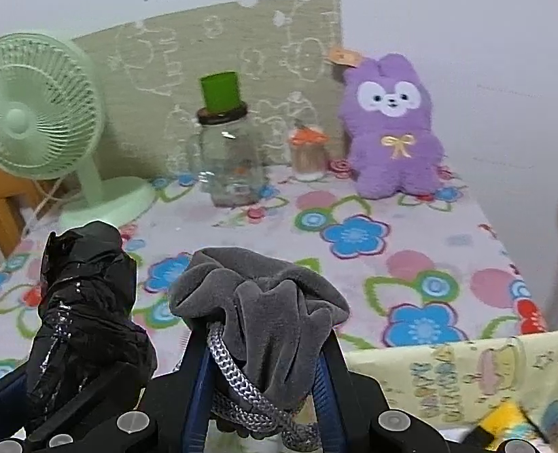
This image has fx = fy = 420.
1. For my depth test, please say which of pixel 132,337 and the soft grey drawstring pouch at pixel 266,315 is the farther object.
pixel 132,337
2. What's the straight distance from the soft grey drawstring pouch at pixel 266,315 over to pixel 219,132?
477 mm
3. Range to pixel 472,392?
232 mm
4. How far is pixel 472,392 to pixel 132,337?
210 mm
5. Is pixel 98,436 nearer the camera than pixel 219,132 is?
yes
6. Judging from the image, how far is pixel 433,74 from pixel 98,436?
688 mm
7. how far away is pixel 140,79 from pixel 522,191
732 mm
